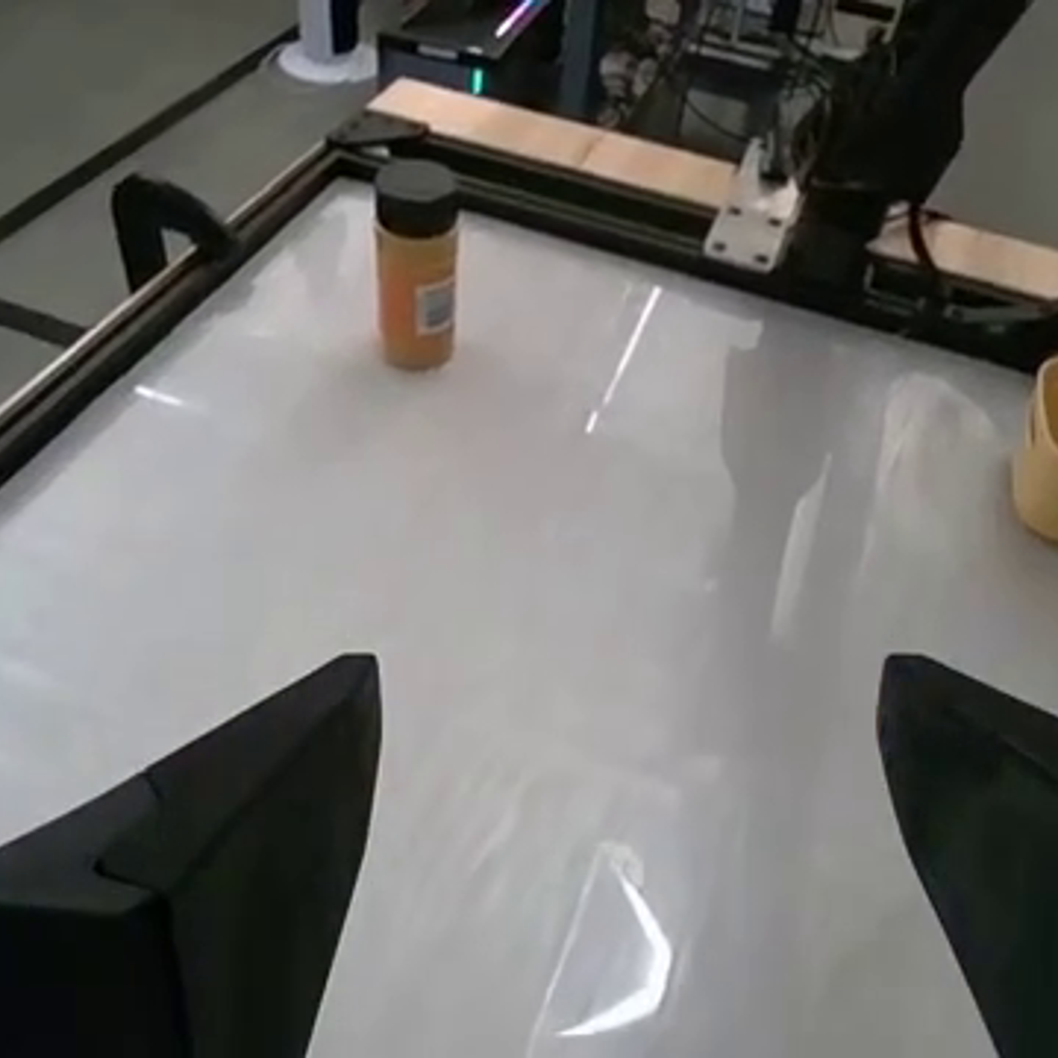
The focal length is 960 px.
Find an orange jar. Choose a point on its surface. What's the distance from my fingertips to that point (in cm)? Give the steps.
Where the fingertips would meet: at (641, 704), depth ≈ 11.0 cm
Orange jar: at (418, 192), depth ≈ 50.9 cm
Ahead = object depth - fingertip depth = 50.9 - 11.0 = 39.9 cm
Right of the fingertips ≈ -8.2 cm
Down from the fingertips ≈ -20.4 cm
Straight-line distance = √(ahead² + right² + down²) = √(39.9² + (-8.2)² + (-20.4)²) = 45.6 cm
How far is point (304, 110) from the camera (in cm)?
266.1
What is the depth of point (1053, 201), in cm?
257.1
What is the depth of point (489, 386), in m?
0.58
